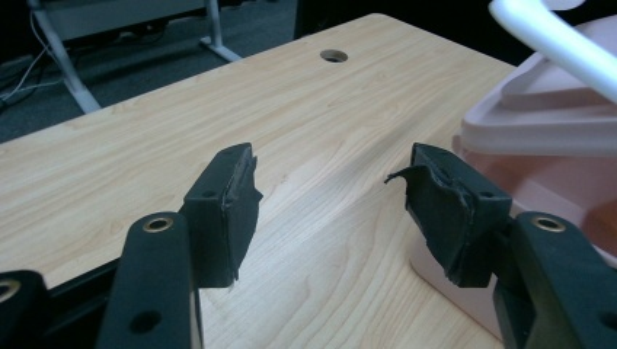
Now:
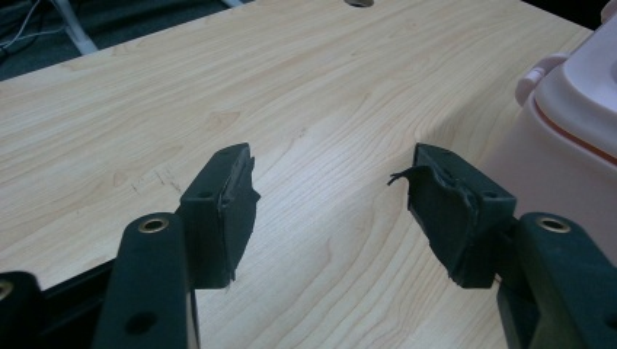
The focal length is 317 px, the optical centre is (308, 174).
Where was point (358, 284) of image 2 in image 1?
[334, 317]
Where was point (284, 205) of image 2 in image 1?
[267, 246]
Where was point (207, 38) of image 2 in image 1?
[197, 95]
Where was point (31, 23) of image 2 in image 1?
[30, 77]
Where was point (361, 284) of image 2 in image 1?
[337, 317]
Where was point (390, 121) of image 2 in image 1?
[363, 165]
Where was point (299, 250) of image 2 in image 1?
[280, 288]
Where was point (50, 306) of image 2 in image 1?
on the gripper
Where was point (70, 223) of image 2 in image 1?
[70, 270]
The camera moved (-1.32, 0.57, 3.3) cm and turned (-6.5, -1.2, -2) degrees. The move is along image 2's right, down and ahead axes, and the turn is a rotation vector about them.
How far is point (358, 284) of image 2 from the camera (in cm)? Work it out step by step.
Same point in image 1: (334, 317)
Lens distortion: small
With the camera's turn undone = (334, 317) rotated by (6.5, 1.2, 2) degrees = (335, 277)
Parallax in x = 335 - 358 = -23 px
Pixels from centre = 335 - 308 = 27 px
Depth = (focal length * move right - pixels from centre * move ahead) / parallax = (317 * (-1.32) - 27 * 3.3) / (-23) = (-418.44 - 89.1) / (-23) = -507.54 / (-23) = 22.1 cm
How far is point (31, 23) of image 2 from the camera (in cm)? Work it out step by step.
Same point in image 1: (30, 77)
Lens distortion: small
With the camera's turn undone = (30, 77) rotated by (6.5, 1.2, 2) degrees = (34, 28)
Parallax in y = 28 - 23 = 5 px, too small to triangulate
Depth by eye ~ 148.3 cm
